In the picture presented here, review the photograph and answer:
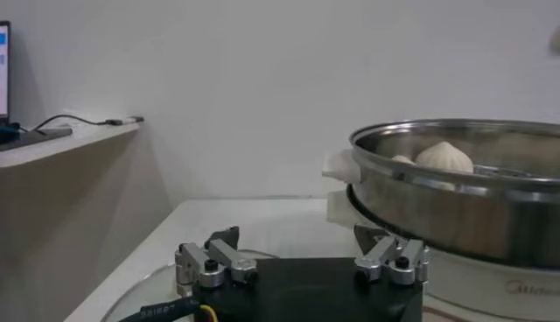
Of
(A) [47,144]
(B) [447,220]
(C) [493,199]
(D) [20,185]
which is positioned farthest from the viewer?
(D) [20,185]

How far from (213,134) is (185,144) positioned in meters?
0.078

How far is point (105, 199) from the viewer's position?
796 millimetres

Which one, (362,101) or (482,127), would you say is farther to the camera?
(362,101)

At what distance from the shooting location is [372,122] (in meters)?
0.669

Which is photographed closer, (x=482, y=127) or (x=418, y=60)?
(x=482, y=127)

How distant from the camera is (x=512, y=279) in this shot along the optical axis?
22.8cm

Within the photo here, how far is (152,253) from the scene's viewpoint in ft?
1.731

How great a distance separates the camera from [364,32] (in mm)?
616

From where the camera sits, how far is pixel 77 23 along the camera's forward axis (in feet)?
2.218

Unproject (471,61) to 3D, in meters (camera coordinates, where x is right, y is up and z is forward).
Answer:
(0.404, 0.219, 0.610)

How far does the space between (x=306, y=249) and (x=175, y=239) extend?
26.3 centimetres

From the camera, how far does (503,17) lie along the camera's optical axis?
581 mm

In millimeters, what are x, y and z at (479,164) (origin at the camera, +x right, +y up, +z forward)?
(288, -2, 417)

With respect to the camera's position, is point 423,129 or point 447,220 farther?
point 423,129

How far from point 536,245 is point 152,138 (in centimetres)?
75.1

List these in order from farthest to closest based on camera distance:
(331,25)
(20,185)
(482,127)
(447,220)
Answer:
1. (20,185)
2. (331,25)
3. (482,127)
4. (447,220)

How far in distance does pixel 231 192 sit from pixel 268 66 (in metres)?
0.329

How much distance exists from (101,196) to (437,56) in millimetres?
916

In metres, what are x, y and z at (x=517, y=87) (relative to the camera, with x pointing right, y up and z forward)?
(0.509, 0.164, 0.616)

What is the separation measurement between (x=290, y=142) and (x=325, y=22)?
0.909 feet

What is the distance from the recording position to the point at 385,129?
0.429 meters

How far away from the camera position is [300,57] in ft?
2.118
